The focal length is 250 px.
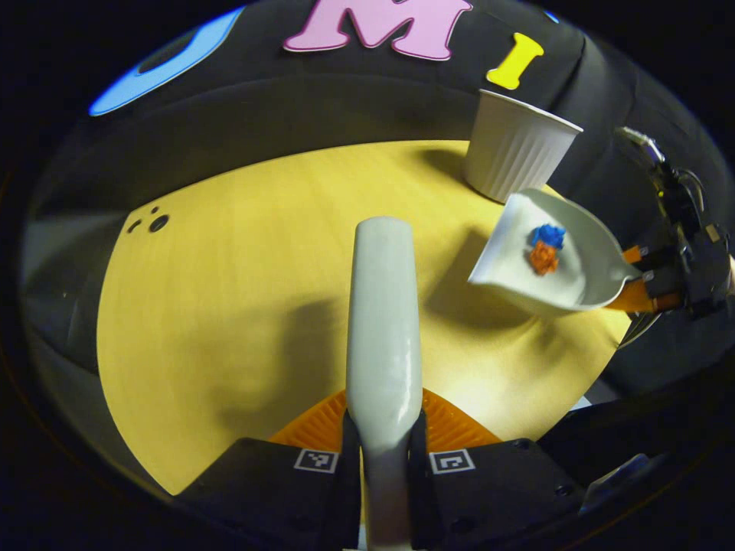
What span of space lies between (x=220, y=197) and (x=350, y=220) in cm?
32.4

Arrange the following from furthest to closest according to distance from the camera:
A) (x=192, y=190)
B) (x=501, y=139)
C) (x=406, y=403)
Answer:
(x=192, y=190) > (x=501, y=139) > (x=406, y=403)

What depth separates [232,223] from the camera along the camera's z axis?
408mm

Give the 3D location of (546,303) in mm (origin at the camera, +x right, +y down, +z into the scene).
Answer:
(170, 30, 187)

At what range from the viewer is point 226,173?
0.519 meters

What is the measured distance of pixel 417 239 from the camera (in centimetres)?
38.9

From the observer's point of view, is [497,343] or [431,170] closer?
[497,343]

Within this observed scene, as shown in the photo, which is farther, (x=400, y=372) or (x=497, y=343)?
(x=497, y=343)

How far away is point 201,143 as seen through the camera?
37.9 cm

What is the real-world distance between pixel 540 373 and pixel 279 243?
455mm

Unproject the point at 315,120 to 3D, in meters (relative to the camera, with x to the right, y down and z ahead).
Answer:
(-0.128, -0.410, 0.456)

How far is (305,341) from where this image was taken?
0.285 meters

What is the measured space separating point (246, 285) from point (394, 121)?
0.570 meters

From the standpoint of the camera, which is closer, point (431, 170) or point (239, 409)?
point (239, 409)

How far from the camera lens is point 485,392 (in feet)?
0.793

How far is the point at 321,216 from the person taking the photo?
41.9 centimetres

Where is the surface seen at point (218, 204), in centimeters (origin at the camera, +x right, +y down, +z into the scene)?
(-32.7, -17.6, 44.4)

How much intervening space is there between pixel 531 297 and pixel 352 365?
18.3 centimetres

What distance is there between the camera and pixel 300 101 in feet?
1.277

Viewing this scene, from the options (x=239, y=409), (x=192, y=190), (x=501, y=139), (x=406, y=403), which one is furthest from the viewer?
(x=192, y=190)

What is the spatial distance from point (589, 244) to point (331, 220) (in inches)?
17.01

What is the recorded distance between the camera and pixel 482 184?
0.434 metres

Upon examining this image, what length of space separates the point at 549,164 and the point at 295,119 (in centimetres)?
53.8
